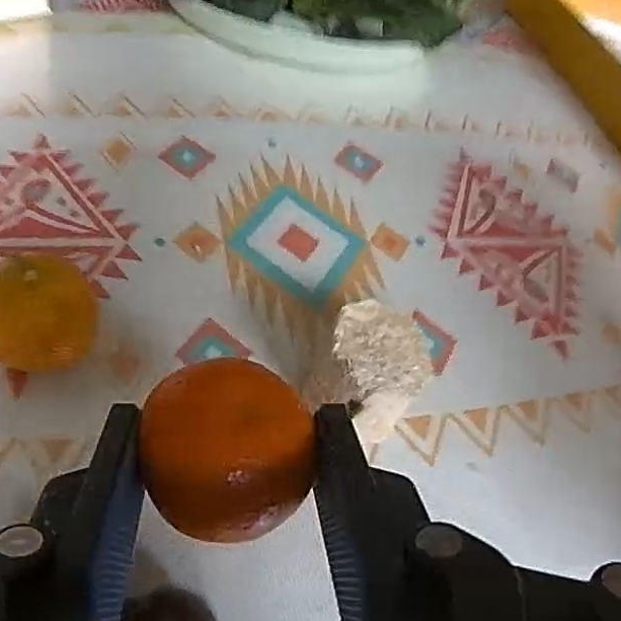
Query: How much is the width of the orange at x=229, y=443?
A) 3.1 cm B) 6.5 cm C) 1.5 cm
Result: A) 3.1 cm
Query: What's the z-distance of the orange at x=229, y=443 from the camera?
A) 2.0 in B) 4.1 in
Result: B) 4.1 in
